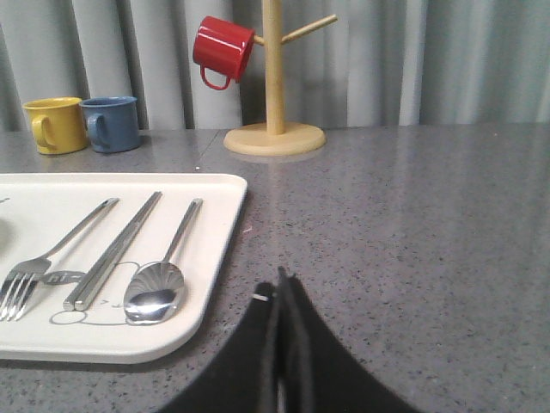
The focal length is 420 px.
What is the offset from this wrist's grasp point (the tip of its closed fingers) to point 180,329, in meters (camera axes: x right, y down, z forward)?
(-0.056, 0.045, 0.130)

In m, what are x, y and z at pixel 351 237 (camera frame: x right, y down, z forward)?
(0.065, 0.034, 0.346)

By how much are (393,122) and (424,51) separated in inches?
4.56

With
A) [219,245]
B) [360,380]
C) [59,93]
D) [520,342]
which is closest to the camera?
[360,380]

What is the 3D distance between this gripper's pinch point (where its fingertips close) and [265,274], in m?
0.187

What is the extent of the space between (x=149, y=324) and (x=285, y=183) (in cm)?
24.9

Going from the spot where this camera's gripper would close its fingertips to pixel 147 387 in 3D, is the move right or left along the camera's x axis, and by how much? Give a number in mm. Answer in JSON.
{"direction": "left", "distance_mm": 65}

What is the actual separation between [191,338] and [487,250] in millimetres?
227

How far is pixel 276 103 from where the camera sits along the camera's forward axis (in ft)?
1.969

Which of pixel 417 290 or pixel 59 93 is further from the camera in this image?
pixel 59 93

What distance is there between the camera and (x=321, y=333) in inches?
3.36

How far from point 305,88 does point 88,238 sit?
17.38 inches

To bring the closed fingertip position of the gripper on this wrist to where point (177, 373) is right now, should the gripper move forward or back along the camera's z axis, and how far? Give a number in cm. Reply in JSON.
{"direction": "forward", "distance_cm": 10.3}

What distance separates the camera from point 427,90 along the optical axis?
2.225 ft

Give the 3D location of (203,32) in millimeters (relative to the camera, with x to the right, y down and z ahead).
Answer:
(-91, -215, 559)

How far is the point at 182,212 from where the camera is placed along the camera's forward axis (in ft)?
1.315

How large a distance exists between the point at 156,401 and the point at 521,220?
32.4 cm

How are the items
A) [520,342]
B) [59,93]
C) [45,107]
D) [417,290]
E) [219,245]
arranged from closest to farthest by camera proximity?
[520,342]
[417,290]
[219,245]
[45,107]
[59,93]

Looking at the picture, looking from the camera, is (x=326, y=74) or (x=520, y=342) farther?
(x=326, y=74)

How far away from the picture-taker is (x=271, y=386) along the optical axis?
0.068 meters

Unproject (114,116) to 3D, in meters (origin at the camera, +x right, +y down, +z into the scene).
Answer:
(-0.218, -0.110, 0.588)

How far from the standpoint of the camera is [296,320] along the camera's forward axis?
0.090 m

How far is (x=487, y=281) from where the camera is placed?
11.22 inches

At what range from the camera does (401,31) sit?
0.642 meters

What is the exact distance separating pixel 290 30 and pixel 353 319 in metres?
0.519

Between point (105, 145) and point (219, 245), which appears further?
point (105, 145)

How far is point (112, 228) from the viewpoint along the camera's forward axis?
1.232 feet
